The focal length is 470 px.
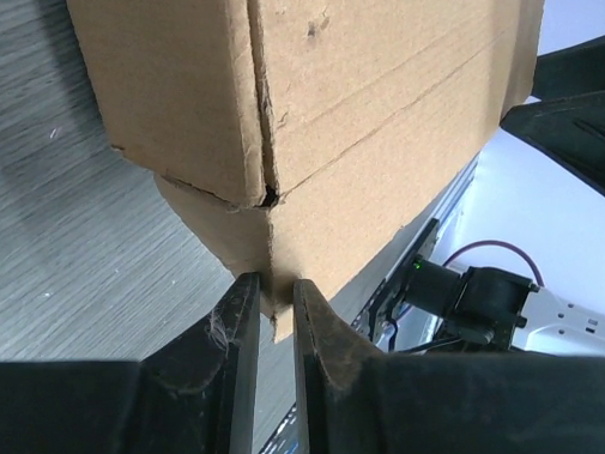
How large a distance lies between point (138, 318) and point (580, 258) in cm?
82.7

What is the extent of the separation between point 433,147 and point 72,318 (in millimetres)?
159

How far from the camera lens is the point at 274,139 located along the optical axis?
0.371 feet

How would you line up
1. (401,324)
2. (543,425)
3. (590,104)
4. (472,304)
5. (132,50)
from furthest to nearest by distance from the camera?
(401,324) → (472,304) → (590,104) → (132,50) → (543,425)

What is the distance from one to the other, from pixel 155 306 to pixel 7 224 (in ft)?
0.28

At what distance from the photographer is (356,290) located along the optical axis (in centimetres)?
48.3

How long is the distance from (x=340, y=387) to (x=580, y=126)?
0.27m

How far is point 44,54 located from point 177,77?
4.8cm

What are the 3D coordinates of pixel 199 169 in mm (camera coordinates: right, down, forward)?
(-28, -15, 125)

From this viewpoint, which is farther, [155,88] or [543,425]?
[155,88]

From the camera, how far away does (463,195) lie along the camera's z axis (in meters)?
0.81

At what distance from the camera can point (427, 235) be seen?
25.64 inches

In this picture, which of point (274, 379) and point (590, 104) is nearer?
point (590, 104)

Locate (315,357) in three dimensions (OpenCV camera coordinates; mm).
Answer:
(2, 22, 81)

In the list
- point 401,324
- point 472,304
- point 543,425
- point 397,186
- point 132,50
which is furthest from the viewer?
point 401,324

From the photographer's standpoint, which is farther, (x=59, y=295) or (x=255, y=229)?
(x=59, y=295)

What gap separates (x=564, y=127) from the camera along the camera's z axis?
0.26 m

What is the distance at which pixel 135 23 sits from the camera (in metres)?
0.11

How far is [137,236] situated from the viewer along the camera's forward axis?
185 mm

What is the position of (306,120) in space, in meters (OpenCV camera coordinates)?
(0.001, -0.027, 0.120)

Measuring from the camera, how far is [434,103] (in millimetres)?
186

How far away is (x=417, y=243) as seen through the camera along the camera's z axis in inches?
24.97

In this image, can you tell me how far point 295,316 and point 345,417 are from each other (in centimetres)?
6.7
